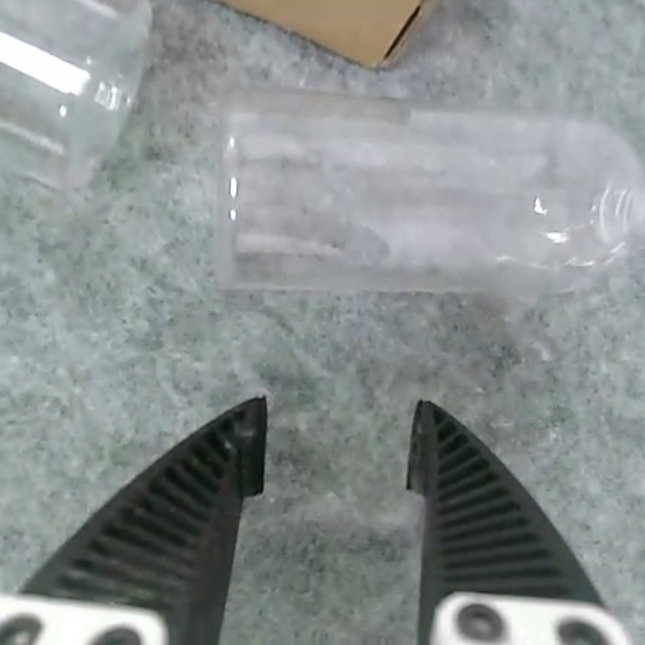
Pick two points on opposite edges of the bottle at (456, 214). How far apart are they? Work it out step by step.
Actual span ≈ 5.0 cm
Edges: (453, 290), (461, 113)
Span in pixels = √((461 − 453)² + (290 − 113)²) = 177 px
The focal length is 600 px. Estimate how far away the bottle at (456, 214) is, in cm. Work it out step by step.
Distance from the camera = focal length × actual span / span in pixels = 600 × 5.0 / 177 = 16.9 cm
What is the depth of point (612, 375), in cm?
16.7
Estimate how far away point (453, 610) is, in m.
0.075
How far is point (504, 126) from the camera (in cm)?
16.9
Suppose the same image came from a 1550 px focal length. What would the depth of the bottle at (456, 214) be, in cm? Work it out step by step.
Distance from the camera = focal length × actual span / span in pixels = 1550 × 5.0 / 177 = 43.8 cm
